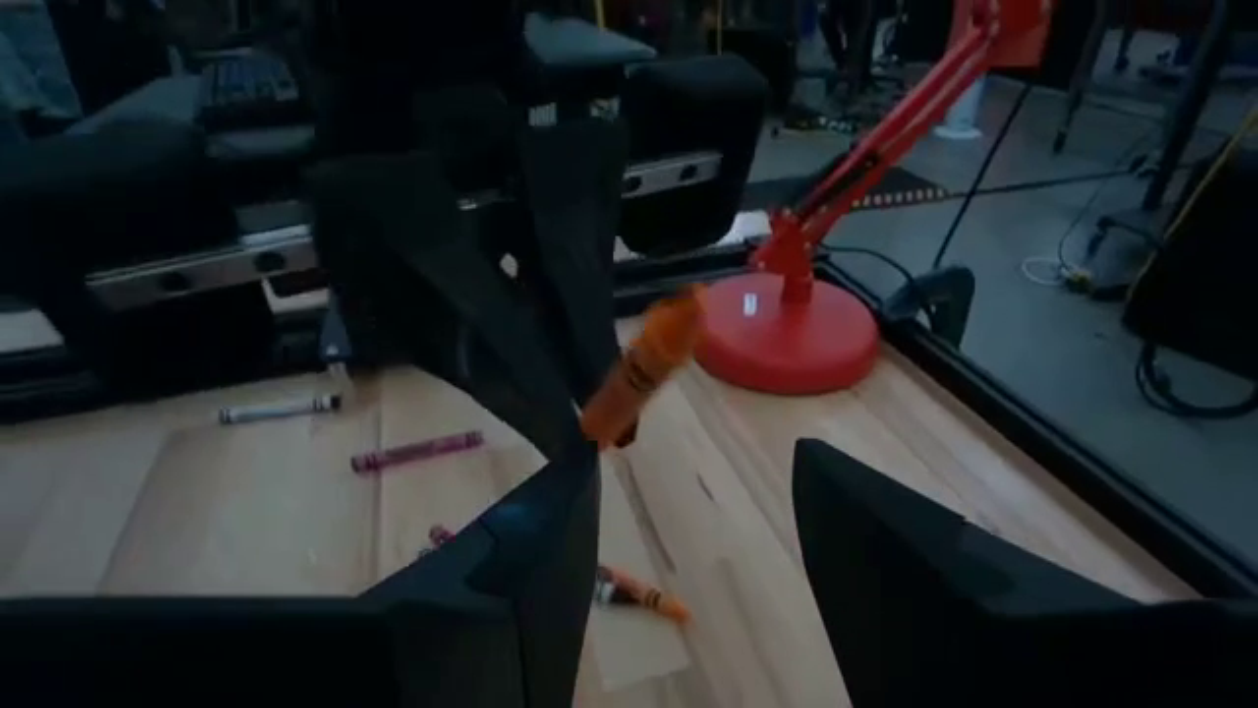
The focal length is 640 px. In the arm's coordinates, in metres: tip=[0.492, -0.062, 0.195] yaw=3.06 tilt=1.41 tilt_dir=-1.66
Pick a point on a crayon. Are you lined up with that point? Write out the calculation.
Crayon: at (639, 370)
Spot straight below the gripper: (697, 465)
Error right in the picture ~ -0.010 m
Error up in the picture ~ 0.001 m
Picture right, in the arm's axes = (cos(yaw), sin(yaw)) = (cos(3.06), sin(3.06)) = (-0.997, 0.082)
Picture up, in the arm's axes = (-sin(yaw), cos(yaw)) = (-0.082, -0.997)
Move = error right * picture right + error up * picture up = -0.010 * (-0.997, 0.082) + 0.001 * (-0.082, -0.997) = (0.010, -0.002) m
New position = tip + move = (0.492, -0.062) + (0.010, -0.002) = (0.502, -0.064) m
Distance to move = sqrt(0.010**2 + (-0.002)**2) = 0.010 m
Lined up (within 0.02 m)? 0.010 < 0.02, so yes
